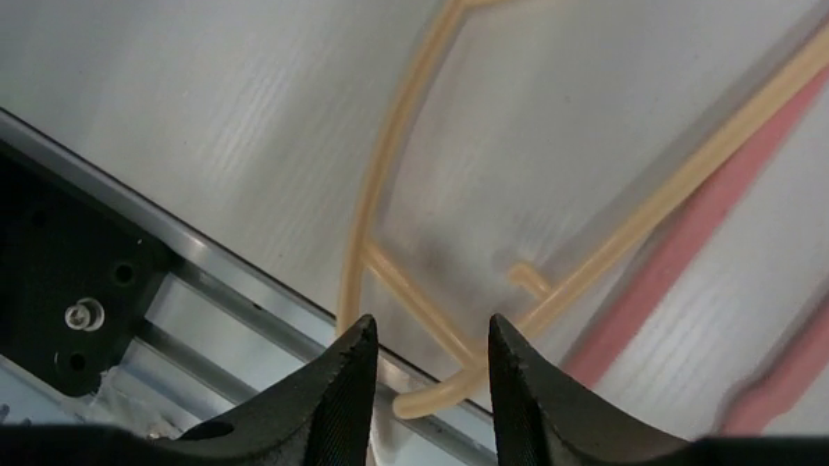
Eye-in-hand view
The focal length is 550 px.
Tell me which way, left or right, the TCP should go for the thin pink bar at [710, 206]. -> right
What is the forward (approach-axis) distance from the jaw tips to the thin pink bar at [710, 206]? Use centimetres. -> 5.6
